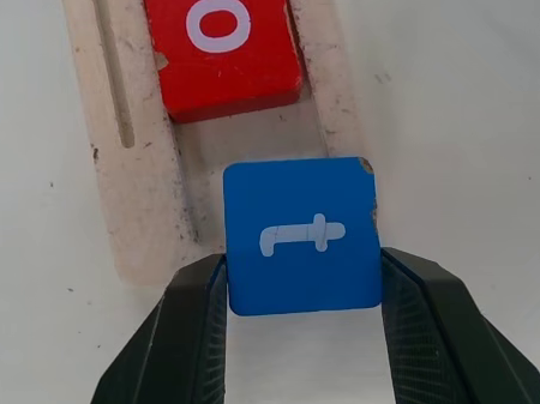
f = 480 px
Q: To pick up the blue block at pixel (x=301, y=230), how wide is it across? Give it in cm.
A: Probably around 3.0cm.
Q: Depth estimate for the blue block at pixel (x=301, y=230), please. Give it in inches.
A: 3.8in, roughly.
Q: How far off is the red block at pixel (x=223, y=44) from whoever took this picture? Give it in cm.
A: Its depth is about 11.1cm.
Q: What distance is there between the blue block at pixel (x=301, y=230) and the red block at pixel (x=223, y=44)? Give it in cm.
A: The distance is about 5.0cm.
